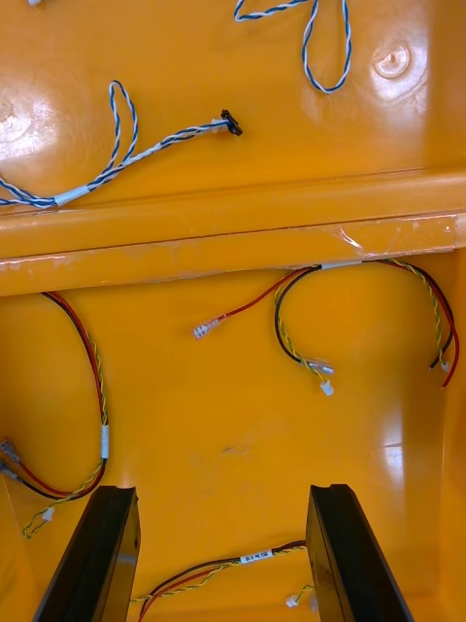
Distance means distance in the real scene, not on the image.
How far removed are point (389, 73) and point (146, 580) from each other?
1.202ft

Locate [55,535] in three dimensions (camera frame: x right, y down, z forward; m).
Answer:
(-0.120, 0.160, 0.270)

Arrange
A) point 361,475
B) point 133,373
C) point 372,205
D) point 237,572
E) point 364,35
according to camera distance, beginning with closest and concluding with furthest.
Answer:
point 372,205 → point 364,35 → point 133,373 → point 361,475 → point 237,572

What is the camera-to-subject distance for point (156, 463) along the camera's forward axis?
0.256 m

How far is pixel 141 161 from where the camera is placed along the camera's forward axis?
207 mm

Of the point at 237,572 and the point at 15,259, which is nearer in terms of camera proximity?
the point at 15,259

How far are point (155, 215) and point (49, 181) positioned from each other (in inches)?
3.72

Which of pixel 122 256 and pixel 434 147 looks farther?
pixel 434 147

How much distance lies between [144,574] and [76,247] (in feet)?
0.836

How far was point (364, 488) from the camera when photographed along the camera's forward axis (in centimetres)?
26.5

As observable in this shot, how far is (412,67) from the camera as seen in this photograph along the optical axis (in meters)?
0.197

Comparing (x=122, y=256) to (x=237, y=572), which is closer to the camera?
(x=122, y=256)

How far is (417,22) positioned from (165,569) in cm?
37.5

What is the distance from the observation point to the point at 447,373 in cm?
24.2

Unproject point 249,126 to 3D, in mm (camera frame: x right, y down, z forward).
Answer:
(13, -98, 203)

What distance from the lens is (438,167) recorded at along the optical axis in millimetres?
211

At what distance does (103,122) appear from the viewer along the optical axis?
0.659 ft

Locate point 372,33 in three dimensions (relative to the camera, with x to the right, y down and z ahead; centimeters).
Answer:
(7.5, -14.1, 19.2)

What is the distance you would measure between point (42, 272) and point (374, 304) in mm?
181

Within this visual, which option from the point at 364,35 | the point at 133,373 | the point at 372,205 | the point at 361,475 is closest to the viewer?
the point at 372,205

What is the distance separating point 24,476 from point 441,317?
0.947 feet

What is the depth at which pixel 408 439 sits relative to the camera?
0.837 ft

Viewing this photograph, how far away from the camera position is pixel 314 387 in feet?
0.798
